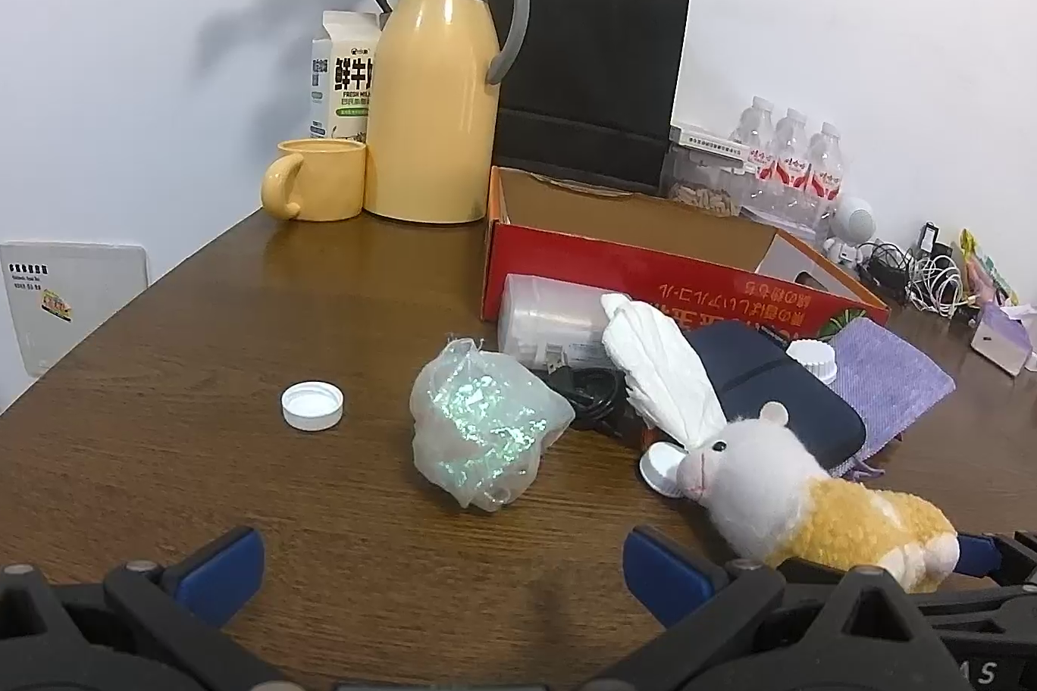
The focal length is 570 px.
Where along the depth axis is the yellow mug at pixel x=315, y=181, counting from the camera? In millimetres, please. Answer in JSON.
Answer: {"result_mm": 531}
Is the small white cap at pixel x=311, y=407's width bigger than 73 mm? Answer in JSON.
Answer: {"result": false}
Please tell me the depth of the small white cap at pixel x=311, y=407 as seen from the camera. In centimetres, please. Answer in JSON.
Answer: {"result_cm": 26}
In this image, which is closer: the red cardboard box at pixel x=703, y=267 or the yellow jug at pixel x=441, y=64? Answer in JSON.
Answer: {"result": "red cardboard box"}
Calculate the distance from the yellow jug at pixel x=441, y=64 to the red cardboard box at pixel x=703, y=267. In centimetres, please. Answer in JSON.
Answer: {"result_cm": 33}
